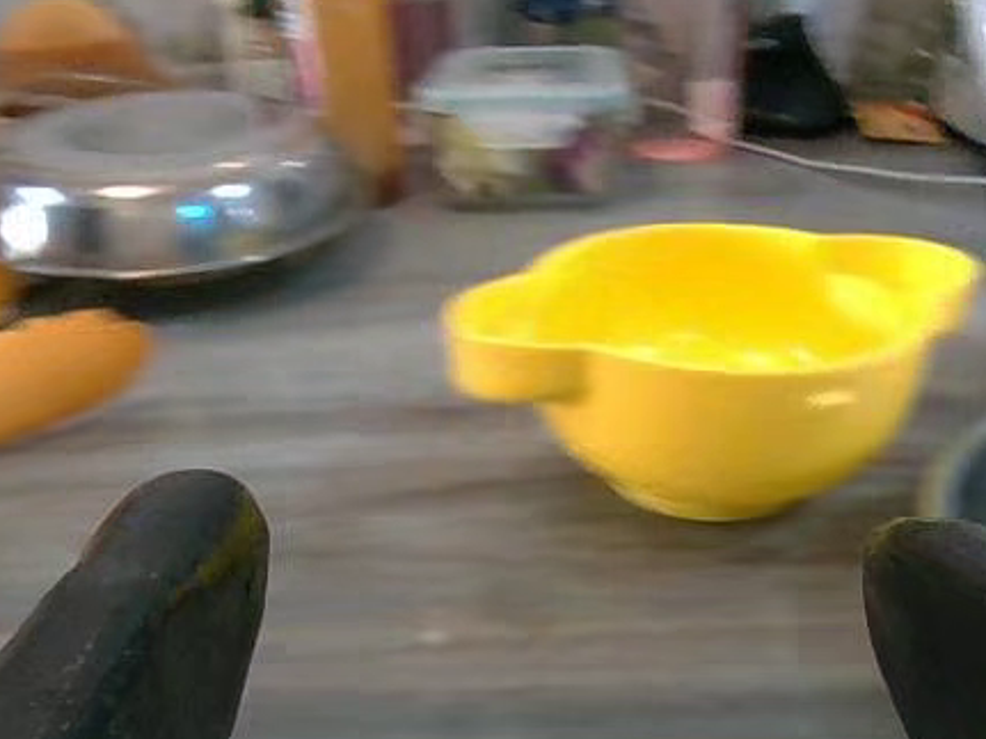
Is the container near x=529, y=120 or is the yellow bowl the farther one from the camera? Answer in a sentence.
Of the pair the container near x=529, y=120 and the yellow bowl, the one farther out is the container.
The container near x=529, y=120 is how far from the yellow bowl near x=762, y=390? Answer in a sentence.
The straight-line distance between the yellow bowl near x=762, y=390 and the container near x=529, y=120 is 12.3 inches.
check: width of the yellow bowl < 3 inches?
No.
